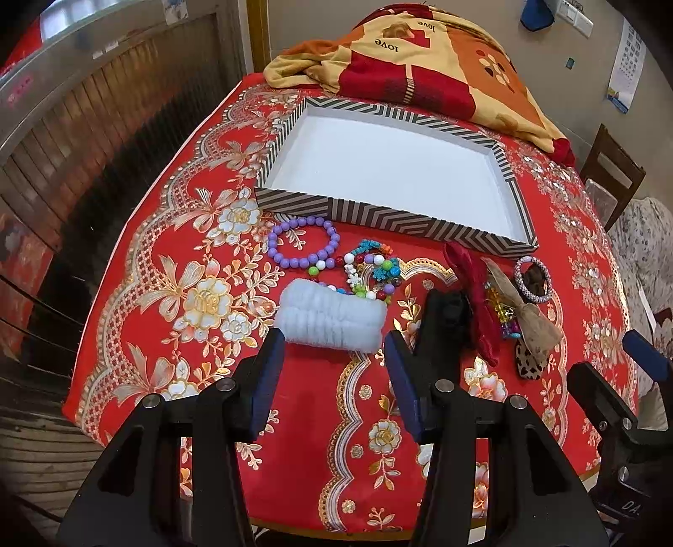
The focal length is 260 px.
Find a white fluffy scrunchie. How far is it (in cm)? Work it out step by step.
Location: (319, 316)
Edges: (279, 307), (382, 326)
Size in the image = sqrt((382 - 279)^2 + (326 - 307)^2) = 105 px
True size: about 7.8 cm
Distance from the camera = focal length * true size / size in the image = 260 * 7.8 / 105 = 19.3 cm
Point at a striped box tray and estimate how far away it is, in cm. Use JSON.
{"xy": [365, 164], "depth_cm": 31.4}
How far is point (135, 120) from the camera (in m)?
0.300
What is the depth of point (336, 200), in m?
0.235
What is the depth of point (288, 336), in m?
0.184
